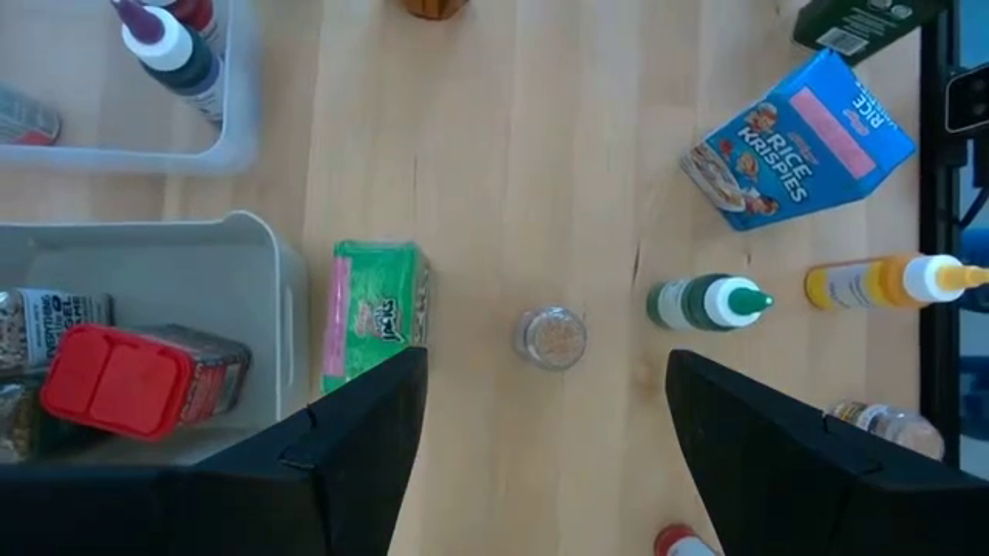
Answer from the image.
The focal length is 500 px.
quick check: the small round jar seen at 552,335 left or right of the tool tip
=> I'd say right.
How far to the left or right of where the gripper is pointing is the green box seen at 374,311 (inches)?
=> 2.6 in left, more or less.
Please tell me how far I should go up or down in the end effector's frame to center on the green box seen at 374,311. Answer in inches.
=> It's 1.3 in down in the gripper's frame.
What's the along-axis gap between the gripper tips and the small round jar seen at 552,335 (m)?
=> 0.175 m in the pointing direction.
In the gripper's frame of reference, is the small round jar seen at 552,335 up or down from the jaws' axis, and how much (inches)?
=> It's 3.0 in down in the gripper's frame.
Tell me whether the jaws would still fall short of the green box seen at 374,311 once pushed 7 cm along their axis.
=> yes
